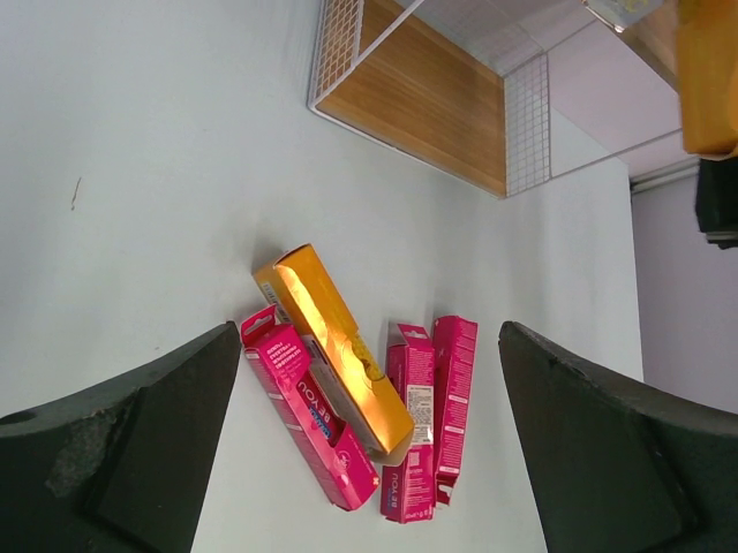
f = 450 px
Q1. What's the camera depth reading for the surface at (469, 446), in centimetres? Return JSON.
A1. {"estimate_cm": 50.3}

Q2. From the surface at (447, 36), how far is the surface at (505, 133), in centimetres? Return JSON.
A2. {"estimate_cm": 15.0}

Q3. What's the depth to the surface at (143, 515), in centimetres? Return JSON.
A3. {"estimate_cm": 8.8}

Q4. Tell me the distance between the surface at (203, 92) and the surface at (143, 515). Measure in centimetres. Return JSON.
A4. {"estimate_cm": 37.3}

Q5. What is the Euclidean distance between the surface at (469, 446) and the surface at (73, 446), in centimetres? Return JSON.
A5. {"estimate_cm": 48.9}

